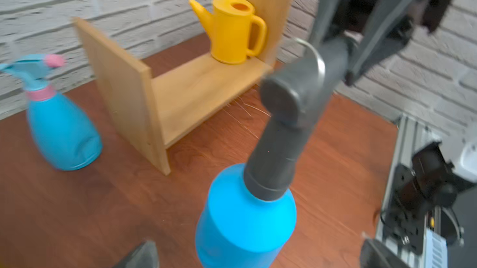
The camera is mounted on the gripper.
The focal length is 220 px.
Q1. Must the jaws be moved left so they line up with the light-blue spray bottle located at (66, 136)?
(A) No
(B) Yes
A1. (B) Yes

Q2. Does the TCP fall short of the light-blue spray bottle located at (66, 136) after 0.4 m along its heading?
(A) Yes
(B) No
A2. (B) No

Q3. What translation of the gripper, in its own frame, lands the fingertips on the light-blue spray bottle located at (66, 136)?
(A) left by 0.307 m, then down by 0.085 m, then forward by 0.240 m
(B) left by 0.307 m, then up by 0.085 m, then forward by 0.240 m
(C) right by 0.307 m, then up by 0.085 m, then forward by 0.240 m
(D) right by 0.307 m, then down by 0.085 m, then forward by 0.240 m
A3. (A) left by 0.307 m, then down by 0.085 m, then forward by 0.240 m

